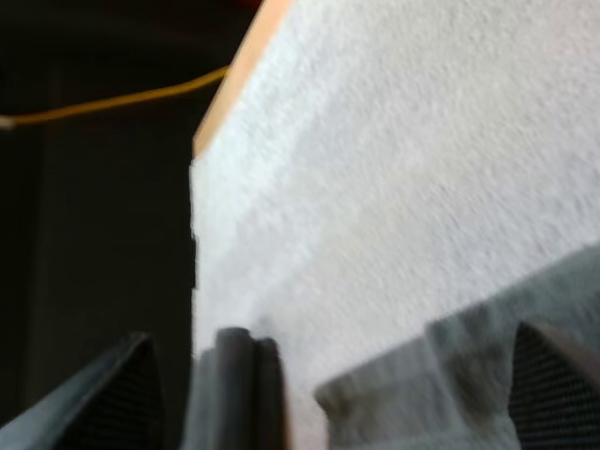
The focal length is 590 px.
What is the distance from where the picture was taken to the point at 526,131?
0.861 feet

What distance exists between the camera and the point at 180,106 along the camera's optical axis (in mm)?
1057

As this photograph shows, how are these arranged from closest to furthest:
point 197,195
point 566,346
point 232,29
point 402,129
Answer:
point 566,346 < point 402,129 < point 197,195 < point 232,29

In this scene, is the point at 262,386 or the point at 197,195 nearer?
the point at 262,386

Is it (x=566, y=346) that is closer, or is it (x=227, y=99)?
(x=566, y=346)

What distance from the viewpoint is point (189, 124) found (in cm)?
104.1

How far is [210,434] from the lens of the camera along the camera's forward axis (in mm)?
462

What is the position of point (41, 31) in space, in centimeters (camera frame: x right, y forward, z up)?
(-43.9, 103.3, 32.9)

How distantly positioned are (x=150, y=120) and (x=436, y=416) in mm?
838

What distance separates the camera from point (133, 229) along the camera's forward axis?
0.937 m

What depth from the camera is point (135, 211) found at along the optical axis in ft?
3.111

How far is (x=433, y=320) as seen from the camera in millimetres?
311

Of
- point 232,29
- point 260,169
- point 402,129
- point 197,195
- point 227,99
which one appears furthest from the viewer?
point 232,29

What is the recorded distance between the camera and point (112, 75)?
3.457 feet

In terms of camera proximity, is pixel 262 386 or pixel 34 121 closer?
pixel 262 386

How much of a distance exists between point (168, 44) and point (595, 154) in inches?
39.51

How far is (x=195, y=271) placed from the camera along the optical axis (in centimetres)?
79.1

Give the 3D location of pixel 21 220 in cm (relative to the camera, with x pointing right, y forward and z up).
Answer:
(-41.9, 90.7, 0.6)

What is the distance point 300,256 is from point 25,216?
1.975ft

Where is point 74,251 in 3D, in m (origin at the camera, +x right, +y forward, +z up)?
(-0.336, 0.899, -0.040)

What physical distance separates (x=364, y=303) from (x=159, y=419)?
28.0 cm

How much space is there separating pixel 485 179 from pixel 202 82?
87.6 centimetres

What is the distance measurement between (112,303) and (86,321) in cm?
4.3
